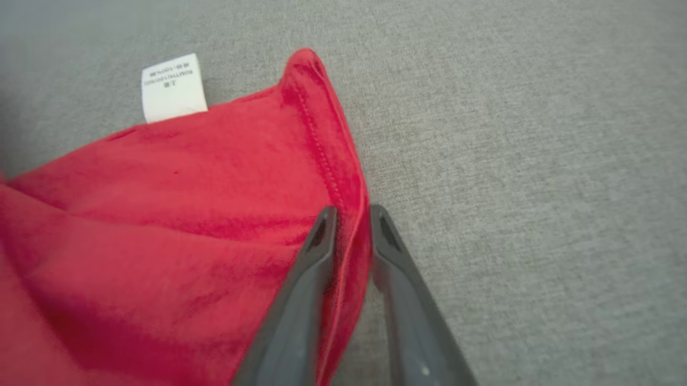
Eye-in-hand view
Q1. Which is at less depth: the white care label at (173, 86) or the spot at pixel (211, 331)?
A1. The spot at pixel (211, 331).

Q2. Which is at less depth: the spot at pixel (358, 293) or the spot at pixel (286, 139)?
A2. The spot at pixel (358, 293).

Q3. Which is at less depth: the spot at pixel (259, 157) or the spot at pixel (350, 307)?
A3. The spot at pixel (350, 307).

Q4. how about the spot at pixel (93, 312), is it farther than 4.6 cm from the camera
A4. Yes.

